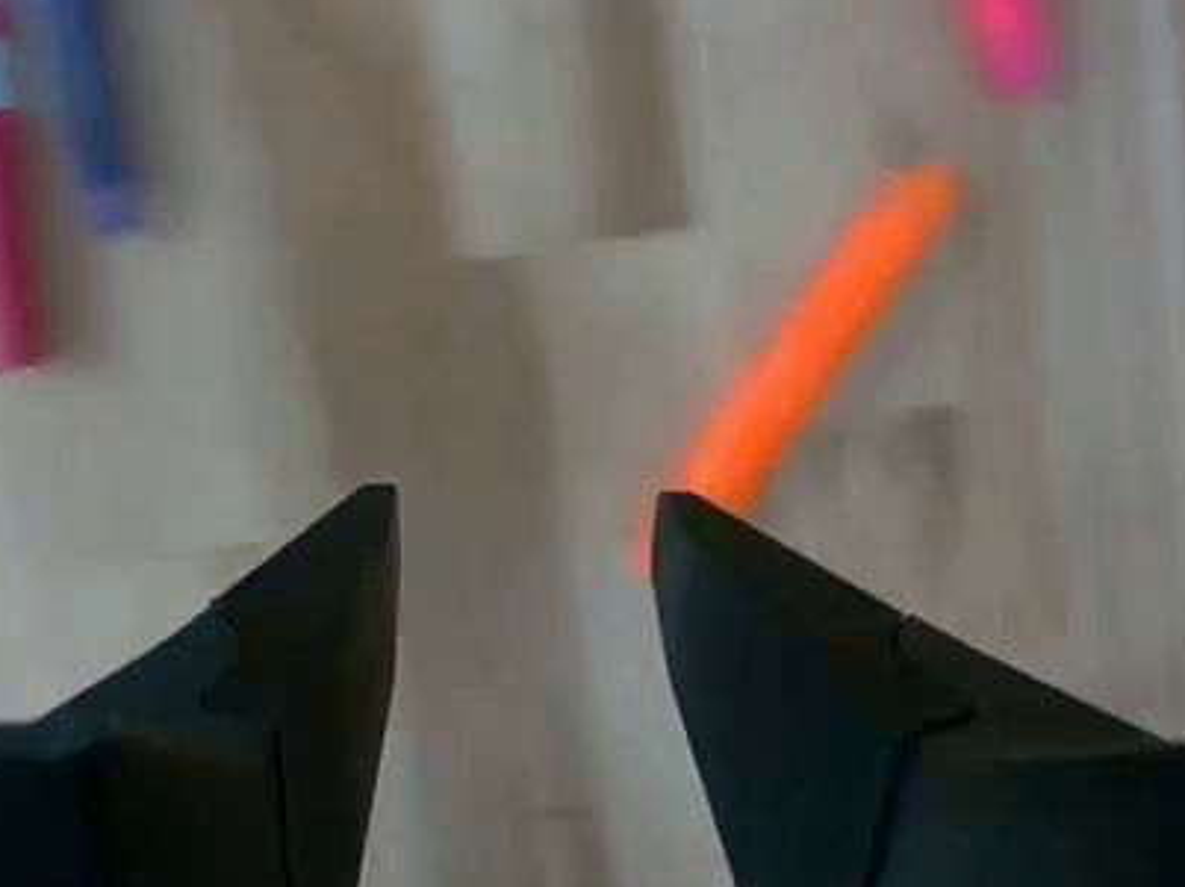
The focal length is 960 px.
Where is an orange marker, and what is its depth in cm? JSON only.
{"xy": [841, 307], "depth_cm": 16.9}
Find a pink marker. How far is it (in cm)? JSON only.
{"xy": [997, 7], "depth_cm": 16.7}
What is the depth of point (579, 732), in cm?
18.7
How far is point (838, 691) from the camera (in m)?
0.067
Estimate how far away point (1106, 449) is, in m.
0.177
